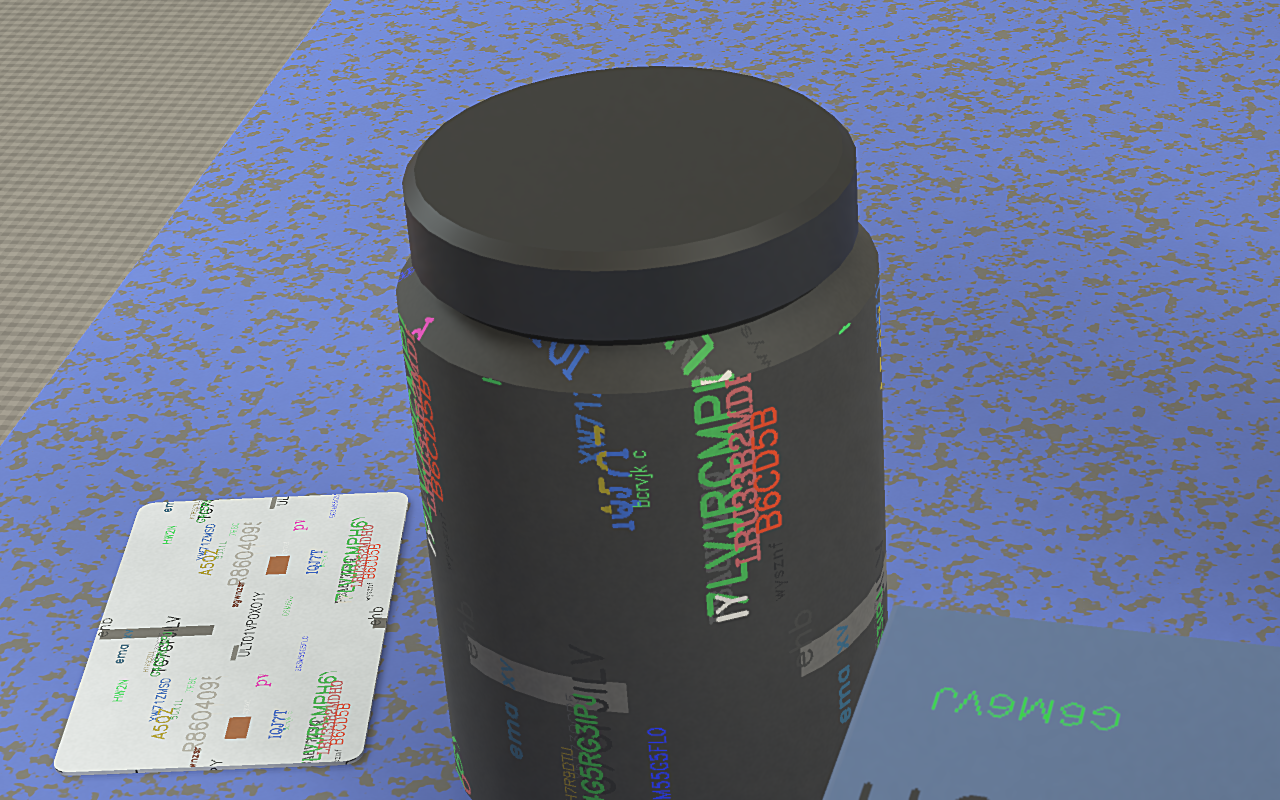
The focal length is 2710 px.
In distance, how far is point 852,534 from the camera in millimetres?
413

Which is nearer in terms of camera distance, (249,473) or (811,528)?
(811,528)

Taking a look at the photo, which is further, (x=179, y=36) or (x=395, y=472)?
(x=179, y=36)

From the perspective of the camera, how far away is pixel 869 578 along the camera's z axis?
1.386 feet

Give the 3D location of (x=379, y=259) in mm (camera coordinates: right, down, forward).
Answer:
(-60, -33, 628)

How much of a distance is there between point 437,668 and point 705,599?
0.100m

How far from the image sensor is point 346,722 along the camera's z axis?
474 millimetres

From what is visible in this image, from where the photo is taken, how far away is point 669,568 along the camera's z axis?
397 millimetres

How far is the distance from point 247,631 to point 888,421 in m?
0.138

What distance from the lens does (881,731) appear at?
0.274 meters

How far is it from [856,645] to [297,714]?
109 mm

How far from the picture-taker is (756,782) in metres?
0.420

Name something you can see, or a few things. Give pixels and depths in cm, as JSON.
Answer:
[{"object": "jar", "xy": [647, 435], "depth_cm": 38.5}]

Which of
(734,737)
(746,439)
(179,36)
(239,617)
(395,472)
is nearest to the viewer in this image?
(746,439)

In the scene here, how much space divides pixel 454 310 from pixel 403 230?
247 mm

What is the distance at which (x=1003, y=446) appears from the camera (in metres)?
0.539

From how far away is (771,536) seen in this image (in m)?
0.399

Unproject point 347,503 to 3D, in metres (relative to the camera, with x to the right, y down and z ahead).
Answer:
(-0.058, 0.020, 0.536)
